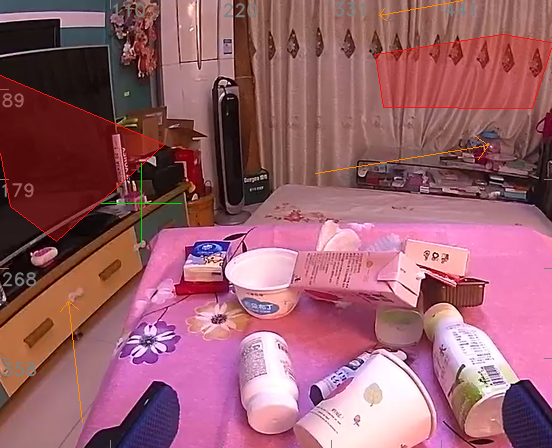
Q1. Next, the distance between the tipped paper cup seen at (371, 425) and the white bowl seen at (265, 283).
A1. 25.1 centimeters

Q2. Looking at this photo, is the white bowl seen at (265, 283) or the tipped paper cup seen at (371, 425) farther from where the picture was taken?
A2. The white bowl

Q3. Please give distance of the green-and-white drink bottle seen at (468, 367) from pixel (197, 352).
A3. 28.9 centimeters

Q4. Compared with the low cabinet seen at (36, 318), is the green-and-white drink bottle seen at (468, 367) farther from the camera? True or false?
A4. False

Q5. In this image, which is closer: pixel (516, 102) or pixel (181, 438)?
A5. Pixel (181, 438)

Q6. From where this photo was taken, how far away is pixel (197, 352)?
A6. 42.8 centimeters

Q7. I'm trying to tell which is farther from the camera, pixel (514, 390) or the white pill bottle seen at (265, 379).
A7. The white pill bottle seen at (265, 379)

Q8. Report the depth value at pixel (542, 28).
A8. 216.7 centimeters

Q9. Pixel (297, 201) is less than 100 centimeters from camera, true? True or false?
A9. False

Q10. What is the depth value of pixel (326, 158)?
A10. 307.4 centimeters

